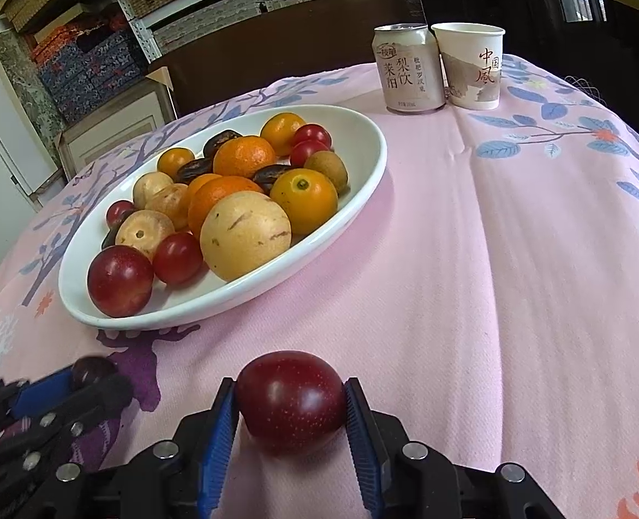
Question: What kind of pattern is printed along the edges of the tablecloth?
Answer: Branches with leaves

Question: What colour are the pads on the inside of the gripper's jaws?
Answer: Blue

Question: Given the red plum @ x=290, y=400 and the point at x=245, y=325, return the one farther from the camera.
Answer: the point at x=245, y=325

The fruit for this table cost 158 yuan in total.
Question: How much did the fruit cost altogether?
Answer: The fruit cost 158 yuan altogether.

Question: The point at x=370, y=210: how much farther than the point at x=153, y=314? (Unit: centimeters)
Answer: 7.4 centimetres

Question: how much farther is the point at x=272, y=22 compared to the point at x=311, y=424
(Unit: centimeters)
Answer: 77.3 centimetres

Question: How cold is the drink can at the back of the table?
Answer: I can't tell the can's temperature from a photo.

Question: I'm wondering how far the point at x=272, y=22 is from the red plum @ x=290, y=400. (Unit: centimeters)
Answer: 112.3 centimetres

